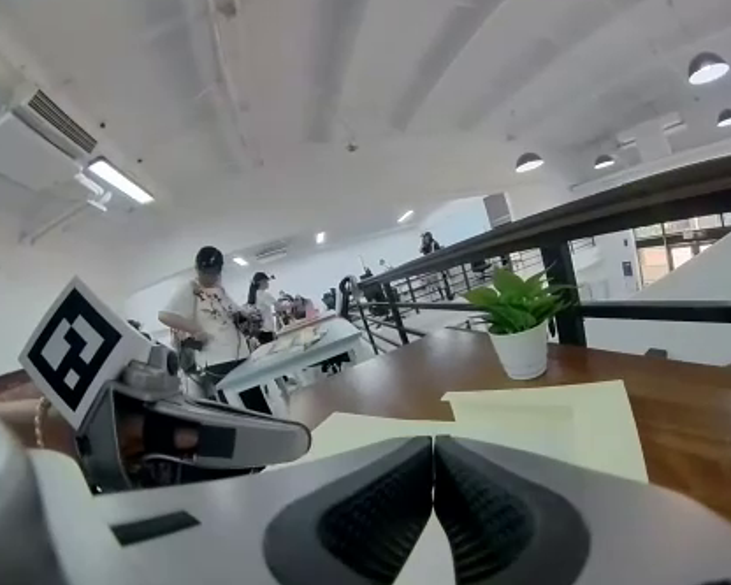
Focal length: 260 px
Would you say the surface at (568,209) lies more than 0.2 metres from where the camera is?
yes

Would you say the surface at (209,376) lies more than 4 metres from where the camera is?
no

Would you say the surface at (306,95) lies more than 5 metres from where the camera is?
no

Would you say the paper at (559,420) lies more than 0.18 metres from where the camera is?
yes

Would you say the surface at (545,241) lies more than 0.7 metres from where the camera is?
no

